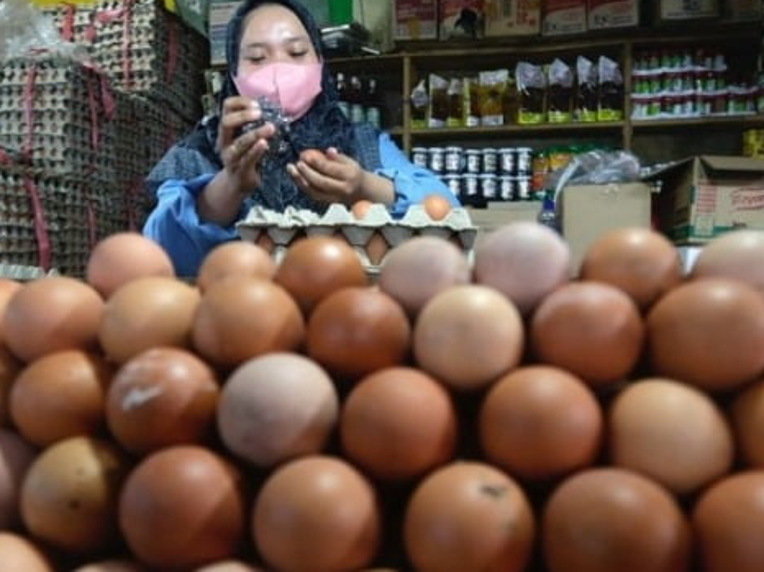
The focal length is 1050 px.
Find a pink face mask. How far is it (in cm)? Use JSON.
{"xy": [282, 86], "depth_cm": 156.1}
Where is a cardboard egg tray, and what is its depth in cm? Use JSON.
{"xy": [356, 230], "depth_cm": 123.5}
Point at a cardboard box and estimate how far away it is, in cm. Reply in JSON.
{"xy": [723, 195], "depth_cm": 189.9}
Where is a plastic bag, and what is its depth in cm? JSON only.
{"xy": [12, 31], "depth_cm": 233.3}
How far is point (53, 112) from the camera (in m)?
2.215
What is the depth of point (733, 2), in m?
2.429
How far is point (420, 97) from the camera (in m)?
2.654
